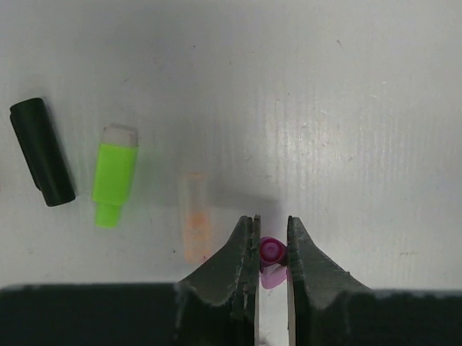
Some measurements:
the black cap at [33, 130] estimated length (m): 0.041
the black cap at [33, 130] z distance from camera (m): 0.129
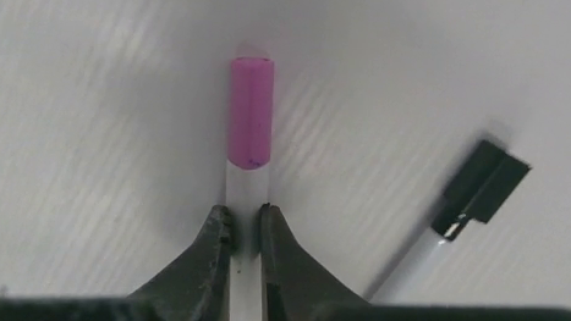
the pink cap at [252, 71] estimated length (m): 0.032
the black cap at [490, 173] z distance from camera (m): 0.144
